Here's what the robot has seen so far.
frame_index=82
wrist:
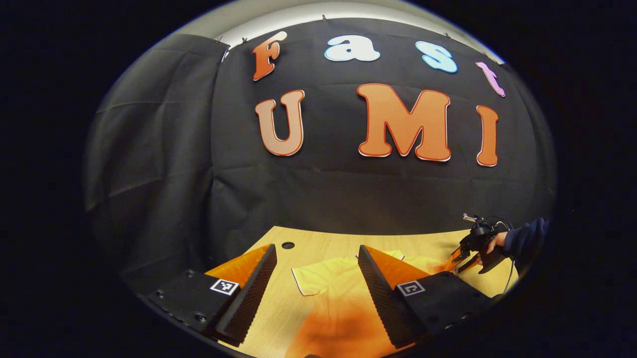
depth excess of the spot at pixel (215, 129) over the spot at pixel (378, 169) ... 13.9 cm
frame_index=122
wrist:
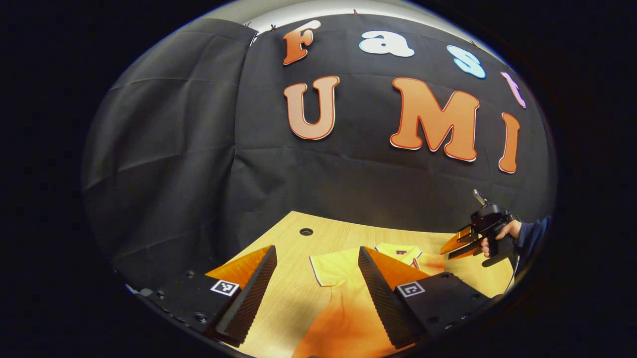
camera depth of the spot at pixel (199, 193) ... 60.4 cm
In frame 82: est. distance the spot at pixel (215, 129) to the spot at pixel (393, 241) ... 111.5 cm
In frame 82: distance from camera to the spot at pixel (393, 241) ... 58.0 cm
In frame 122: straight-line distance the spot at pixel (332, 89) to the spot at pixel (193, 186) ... 79.1 cm
